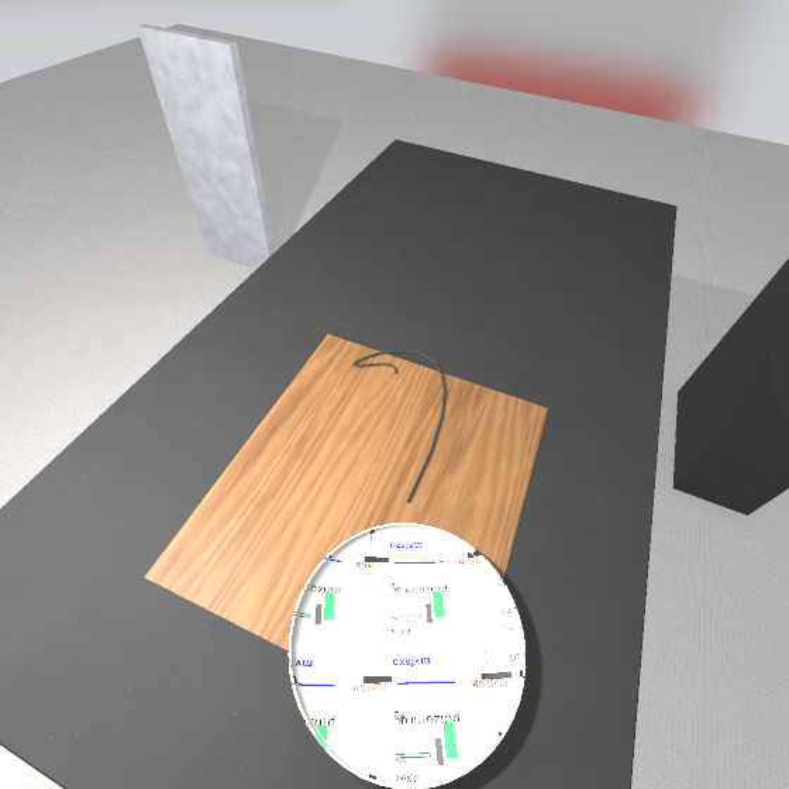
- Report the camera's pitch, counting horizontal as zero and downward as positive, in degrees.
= 51
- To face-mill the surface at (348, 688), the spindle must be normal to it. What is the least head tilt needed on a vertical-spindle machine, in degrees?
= 0
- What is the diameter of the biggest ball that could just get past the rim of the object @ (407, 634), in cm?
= 23.3
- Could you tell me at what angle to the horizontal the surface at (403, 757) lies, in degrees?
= 21
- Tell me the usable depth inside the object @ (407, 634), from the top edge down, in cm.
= 1.8
